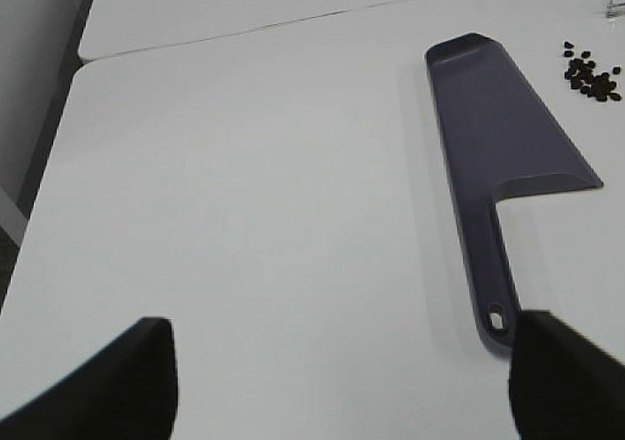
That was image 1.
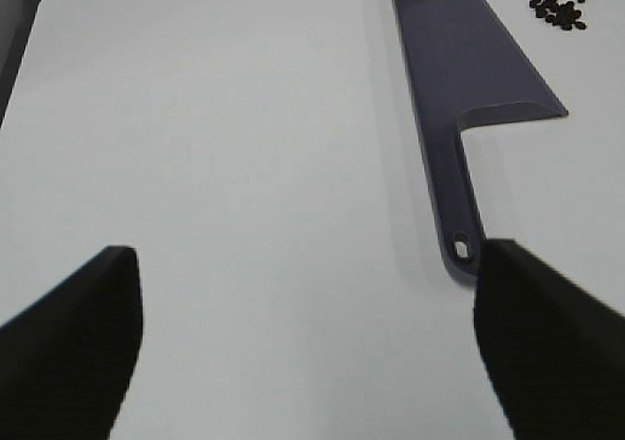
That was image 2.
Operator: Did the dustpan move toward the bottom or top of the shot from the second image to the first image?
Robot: Bottom.
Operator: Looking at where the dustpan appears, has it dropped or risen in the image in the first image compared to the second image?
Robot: Dropped.
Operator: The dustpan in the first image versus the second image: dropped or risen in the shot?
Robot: Dropped.
